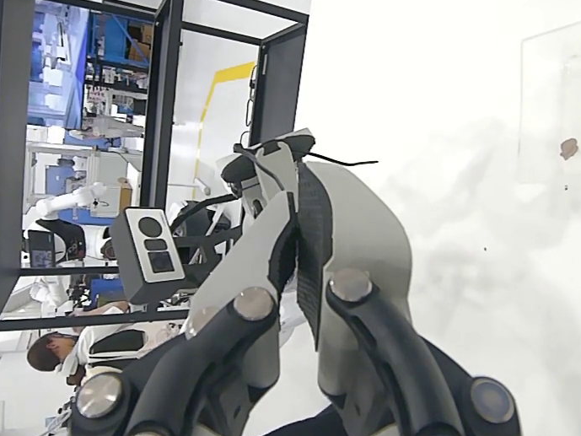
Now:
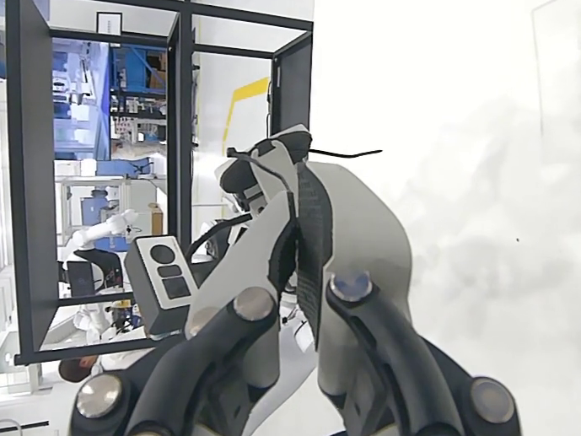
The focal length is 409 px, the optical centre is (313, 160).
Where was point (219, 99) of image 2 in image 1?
[200, 78]
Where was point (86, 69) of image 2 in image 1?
[63, 33]
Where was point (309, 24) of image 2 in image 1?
[303, 17]
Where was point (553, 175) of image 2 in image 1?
[523, 193]
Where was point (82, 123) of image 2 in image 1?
[54, 88]
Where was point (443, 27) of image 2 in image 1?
[436, 40]
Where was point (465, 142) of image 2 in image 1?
[445, 152]
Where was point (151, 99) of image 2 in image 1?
[129, 70]
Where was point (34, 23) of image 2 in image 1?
out of view
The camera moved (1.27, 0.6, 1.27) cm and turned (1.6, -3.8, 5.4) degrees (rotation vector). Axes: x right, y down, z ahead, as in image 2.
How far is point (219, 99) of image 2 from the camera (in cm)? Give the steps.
Same point in image 1: (200, 78)
Lens distortion: small
With the camera's turn undone = (200, 78) rotated by (-1.6, 3.8, -5.4) degrees = (223, 101)
Disparity in x = 223 − 219 = 4 px, too small to triangulate
Depth ≈ 383.7 cm
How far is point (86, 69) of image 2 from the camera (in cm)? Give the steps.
Same point in image 1: (63, 33)
Lens distortion: too large to triangulate
Depth ≈ 405.8 cm
